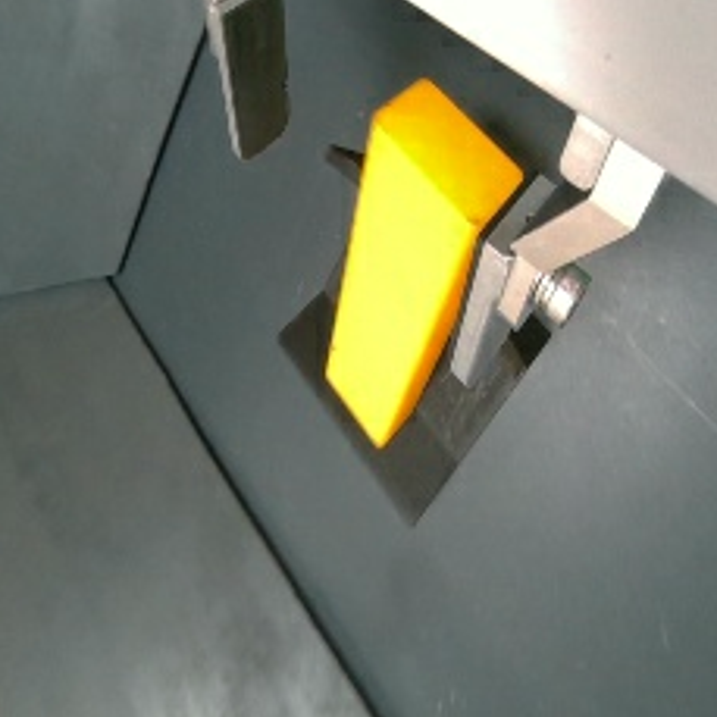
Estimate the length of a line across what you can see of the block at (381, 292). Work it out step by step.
Physical span ≈ 14.6 cm
Edge pixels: (337, 389), (463, 116)
Apparent span = sqrt((463 - 337)^2 + (389 - 116)^2) = 301 px
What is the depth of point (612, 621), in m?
0.26
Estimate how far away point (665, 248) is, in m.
0.23
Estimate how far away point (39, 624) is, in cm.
35.3
